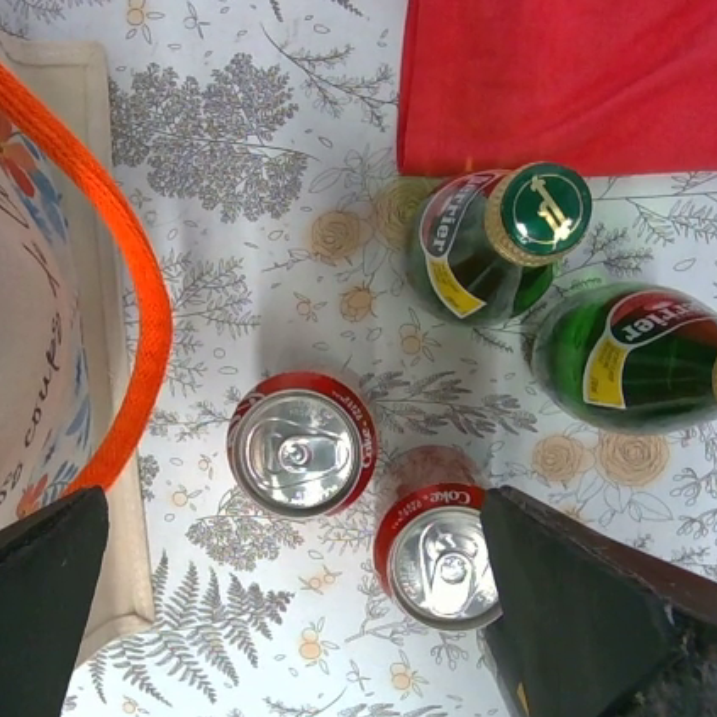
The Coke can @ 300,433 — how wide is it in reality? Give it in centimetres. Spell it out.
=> Six centimetres.
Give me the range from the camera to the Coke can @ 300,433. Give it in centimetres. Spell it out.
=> Twenty-seven centimetres.
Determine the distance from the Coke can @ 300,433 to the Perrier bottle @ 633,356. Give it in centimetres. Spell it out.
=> Thirteen centimetres.
